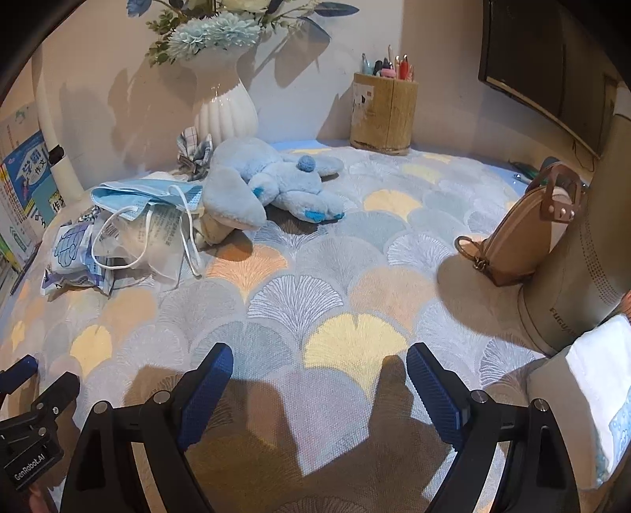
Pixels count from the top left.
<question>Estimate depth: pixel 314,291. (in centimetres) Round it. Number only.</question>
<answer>15</answer>
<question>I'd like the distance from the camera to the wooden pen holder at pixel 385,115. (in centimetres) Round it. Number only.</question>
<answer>26</answer>
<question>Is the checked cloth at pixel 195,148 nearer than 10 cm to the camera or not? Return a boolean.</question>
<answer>False</answer>
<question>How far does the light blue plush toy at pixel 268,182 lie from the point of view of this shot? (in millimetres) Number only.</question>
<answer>168</answer>
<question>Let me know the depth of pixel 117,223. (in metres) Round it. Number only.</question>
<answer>0.13</answer>
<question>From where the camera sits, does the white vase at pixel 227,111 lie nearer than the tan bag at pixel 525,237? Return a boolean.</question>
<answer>False</answer>
